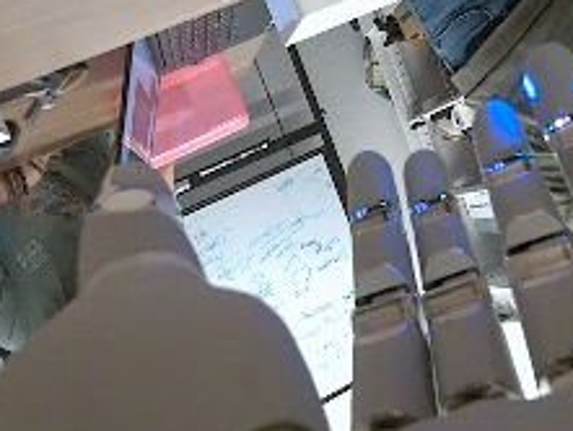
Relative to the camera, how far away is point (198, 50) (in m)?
0.902

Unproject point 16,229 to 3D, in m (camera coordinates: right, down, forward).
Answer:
(-0.581, 0.033, 1.294)

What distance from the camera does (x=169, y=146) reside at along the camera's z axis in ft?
3.366

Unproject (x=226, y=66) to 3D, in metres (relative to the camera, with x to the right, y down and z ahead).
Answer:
(-0.100, -0.236, 1.031)

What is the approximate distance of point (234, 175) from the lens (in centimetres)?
212.0

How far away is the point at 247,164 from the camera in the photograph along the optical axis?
2129 millimetres

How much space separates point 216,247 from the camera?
2089 millimetres

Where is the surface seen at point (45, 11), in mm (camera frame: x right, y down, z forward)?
(-143, -111, 364)

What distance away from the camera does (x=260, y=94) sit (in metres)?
2.183

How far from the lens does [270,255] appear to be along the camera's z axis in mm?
2126

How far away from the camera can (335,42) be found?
7.864 ft

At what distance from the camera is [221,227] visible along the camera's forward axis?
6.881ft

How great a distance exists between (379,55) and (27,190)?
143.9cm
